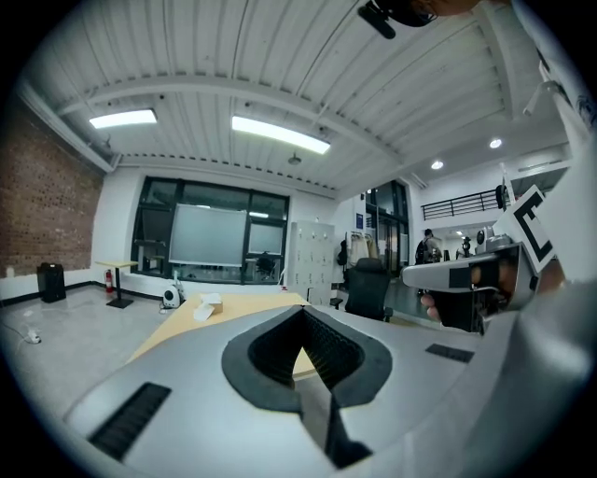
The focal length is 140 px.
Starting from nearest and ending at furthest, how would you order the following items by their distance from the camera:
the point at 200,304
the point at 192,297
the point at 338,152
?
1. the point at 200,304
2. the point at 192,297
3. the point at 338,152

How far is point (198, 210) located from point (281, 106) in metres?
2.629

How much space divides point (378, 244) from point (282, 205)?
3637mm

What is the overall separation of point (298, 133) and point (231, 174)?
6.024 feet

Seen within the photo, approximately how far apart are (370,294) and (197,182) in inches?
153.06

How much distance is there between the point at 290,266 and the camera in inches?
109.80

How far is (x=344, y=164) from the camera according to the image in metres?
2.435

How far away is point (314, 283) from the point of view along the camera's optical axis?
8.950 feet

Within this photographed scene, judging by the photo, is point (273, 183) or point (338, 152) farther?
point (273, 183)

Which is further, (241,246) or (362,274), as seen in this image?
(241,246)

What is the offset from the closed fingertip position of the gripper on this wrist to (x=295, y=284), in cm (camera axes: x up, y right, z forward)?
(-82.8, -10.5, 246.6)

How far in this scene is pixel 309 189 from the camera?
10.739ft

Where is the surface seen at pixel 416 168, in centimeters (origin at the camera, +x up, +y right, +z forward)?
(113.4, 189.9, 177.8)

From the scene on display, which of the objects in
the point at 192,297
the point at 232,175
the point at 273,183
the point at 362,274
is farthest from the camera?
the point at 273,183

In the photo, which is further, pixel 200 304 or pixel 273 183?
pixel 273 183

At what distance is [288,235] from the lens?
10.470ft

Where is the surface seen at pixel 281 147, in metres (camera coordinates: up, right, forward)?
(1.501, -0.320, 2.107)

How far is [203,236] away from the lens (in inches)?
104.62

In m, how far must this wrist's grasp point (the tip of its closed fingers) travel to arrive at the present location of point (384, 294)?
1.684

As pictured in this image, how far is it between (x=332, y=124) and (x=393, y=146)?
1132 mm

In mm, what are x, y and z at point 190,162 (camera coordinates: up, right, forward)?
(1512, -2212, 2217)

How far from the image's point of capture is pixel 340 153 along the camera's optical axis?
213.1 centimetres

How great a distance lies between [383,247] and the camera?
4.819 meters

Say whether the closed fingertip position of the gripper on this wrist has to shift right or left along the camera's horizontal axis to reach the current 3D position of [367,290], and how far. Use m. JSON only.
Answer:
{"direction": "right", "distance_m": 0.763}

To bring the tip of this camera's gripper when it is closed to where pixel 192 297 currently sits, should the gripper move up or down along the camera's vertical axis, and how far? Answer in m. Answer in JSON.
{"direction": "down", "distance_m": 0.429}

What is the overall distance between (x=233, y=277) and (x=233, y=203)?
1.661 meters

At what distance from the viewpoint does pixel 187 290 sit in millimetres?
2216
